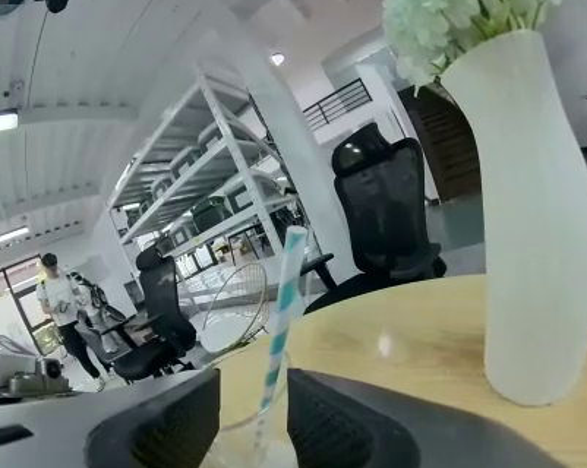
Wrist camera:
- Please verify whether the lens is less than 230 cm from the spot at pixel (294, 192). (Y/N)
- Y.
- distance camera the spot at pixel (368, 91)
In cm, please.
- 552.9 cm.
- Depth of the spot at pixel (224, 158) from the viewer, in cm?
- 139.2 cm.
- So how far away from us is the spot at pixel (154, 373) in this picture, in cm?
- 108.0 cm.
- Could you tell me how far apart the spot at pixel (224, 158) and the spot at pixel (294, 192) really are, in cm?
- 54.2 cm.
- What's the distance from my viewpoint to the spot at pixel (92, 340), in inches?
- 46.8 in.
